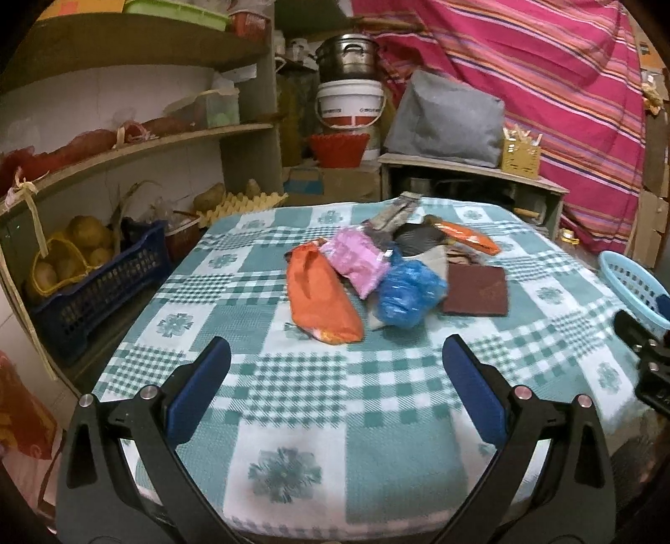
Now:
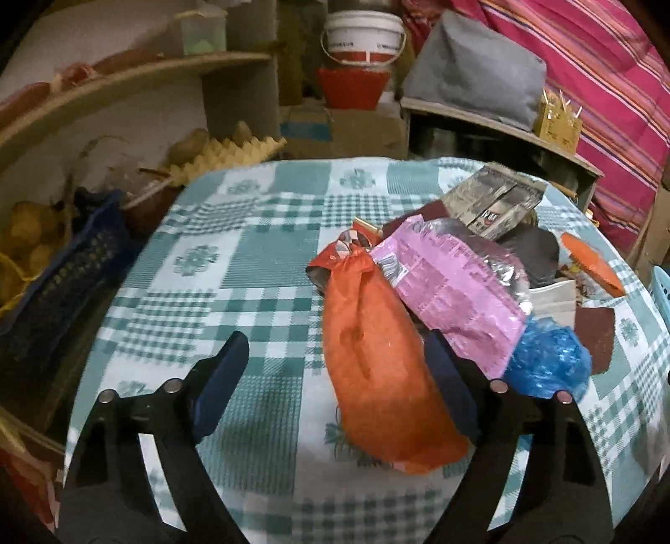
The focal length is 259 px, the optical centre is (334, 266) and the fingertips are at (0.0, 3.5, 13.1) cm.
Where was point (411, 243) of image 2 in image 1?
[339, 238]
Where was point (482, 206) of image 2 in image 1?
[390, 217]
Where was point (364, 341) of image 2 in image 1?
[308, 283]
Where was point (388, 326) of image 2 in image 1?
[322, 276]
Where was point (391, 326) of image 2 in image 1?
[324, 277]
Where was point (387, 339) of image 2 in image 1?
[321, 282]
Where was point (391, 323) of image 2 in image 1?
[324, 275]
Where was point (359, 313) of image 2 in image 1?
[306, 270]
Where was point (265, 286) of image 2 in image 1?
[263, 270]
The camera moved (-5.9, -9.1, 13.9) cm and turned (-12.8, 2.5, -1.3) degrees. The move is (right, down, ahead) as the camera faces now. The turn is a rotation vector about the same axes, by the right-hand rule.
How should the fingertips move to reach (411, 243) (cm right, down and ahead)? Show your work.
Same point in image 1: (339, 238)
Lens distortion: small
Without the rotation = (339, 238) rotated by (12.8, -2.5, 1.3) degrees = (329, 177)
Disparity in x = 329 - 411 = -82 px
Pixels from centre = 329 - 334 = -5 px
Depth = (focal length * move right - pixels from centre * move ahead) / disparity = (259 * (-5.9) - (-5) * 13.9) / (-82) = (-1528.1 - (-69.5)) / (-82) = -1458.6 / (-82) = 17.8 cm
Right of the camera ≈ 5.5 cm
Down from the camera ≈ -1.6 cm
From the fingertips = (right, down, depth) - fingertips = (5.5, -1.6, 17.8) - (0.0, 3.5, 13.1) = (5.5, -5.1, 4.7) cm
Would the fingertips close on that exact spot? no
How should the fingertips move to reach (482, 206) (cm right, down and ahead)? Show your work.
Same point in image 1: (390, 217)
Lens distortion: too large to triangulate
Estimated depth ≈ 18.5 cm
Right of the camera ≈ 12.2 cm
Down from the camera ≈ -4.9 cm
From the fingertips = (right, down, depth) - fingertips = (12.2, -4.9, 18.5) - (0.0, 3.5, 13.1) = (12.2, -8.4, 5.4) cm
Would the fingertips close on that exact spot? no
